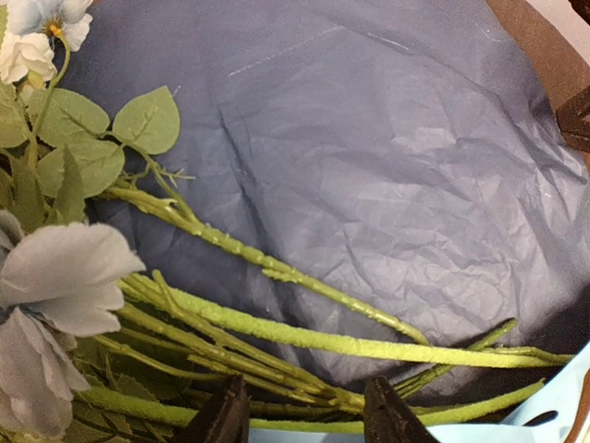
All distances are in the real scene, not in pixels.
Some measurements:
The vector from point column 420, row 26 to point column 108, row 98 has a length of 20.8cm.
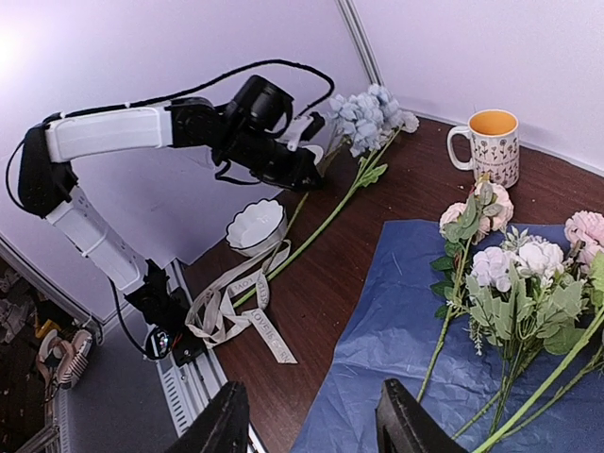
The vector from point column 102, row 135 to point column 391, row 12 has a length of 65.7cm.
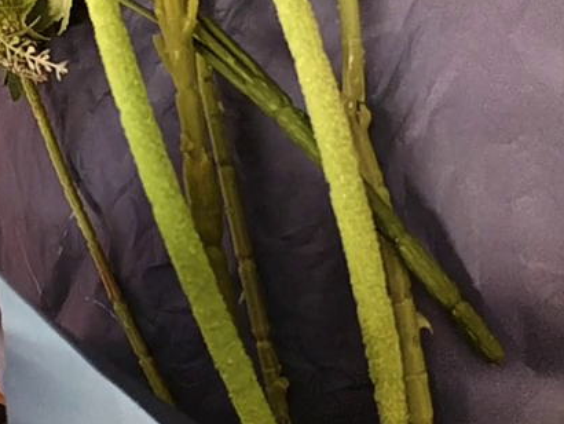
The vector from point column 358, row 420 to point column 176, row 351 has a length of 6.8cm.
